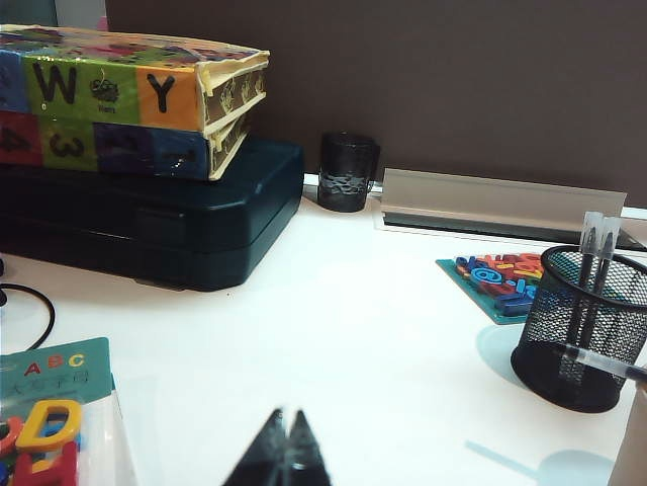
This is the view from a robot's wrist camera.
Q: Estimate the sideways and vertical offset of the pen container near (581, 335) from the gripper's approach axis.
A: 18.4 cm right, 13.6 cm down
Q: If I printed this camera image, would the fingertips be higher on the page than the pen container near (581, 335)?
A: no
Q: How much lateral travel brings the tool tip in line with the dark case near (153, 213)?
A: 15.2 cm left
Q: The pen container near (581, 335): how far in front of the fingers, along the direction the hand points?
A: 19.2 cm
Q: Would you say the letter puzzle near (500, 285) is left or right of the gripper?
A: right
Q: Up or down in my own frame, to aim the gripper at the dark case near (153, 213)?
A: down
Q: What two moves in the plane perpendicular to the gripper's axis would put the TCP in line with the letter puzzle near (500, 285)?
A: 18.4 cm right, 19.4 cm down
